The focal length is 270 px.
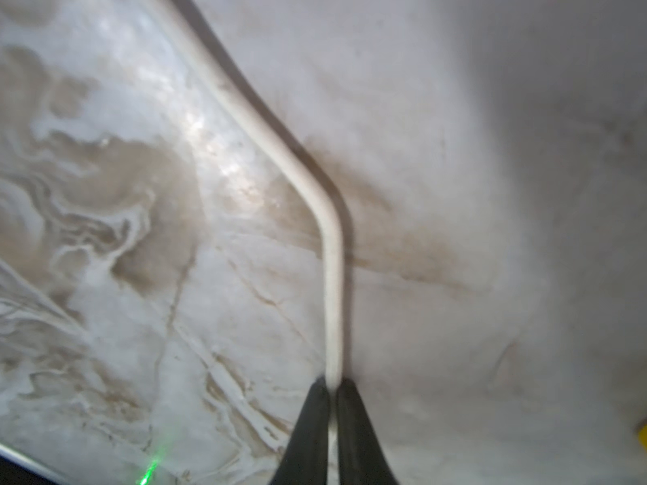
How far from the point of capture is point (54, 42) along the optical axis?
5.5cm

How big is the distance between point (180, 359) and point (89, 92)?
0.245 ft

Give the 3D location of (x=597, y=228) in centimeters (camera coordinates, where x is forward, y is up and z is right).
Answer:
(6.0, 0.3, 6.3)

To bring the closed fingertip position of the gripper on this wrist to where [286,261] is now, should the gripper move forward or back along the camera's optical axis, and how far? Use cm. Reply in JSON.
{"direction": "back", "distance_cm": 2.3}

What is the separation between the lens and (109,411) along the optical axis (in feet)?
0.369

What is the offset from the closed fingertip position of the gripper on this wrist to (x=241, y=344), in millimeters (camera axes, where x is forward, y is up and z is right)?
(-7, 20, -31)

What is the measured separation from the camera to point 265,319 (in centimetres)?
8.2

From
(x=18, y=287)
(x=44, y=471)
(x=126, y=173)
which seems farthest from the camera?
(x=44, y=471)

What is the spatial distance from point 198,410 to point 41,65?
0.348ft

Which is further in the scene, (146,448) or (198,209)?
(146,448)

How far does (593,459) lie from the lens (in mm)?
98

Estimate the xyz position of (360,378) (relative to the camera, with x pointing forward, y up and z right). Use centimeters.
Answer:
(9.0, -4.2, 1.2)

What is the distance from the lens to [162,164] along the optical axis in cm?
6.4

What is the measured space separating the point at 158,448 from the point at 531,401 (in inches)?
5.87

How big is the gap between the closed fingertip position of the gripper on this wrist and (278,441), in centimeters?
3.7

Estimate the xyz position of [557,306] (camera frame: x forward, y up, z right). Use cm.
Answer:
(7.0, -1.6, 6.2)

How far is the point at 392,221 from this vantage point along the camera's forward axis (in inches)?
2.52

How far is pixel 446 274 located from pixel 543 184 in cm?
2.8

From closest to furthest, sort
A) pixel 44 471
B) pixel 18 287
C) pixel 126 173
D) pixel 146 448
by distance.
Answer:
1. pixel 126 173
2. pixel 18 287
3. pixel 146 448
4. pixel 44 471

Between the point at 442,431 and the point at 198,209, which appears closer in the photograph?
the point at 198,209

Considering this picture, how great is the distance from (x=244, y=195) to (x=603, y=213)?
8.2 cm

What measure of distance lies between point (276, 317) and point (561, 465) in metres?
0.124

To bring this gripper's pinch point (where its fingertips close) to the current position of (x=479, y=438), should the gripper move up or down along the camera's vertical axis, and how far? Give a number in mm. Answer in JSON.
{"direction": "down", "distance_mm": 18}

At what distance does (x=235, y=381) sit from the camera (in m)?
0.096

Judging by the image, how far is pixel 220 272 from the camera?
0.249ft

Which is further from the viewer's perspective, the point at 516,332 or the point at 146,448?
the point at 146,448

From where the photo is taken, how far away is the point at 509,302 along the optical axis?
0.233 ft
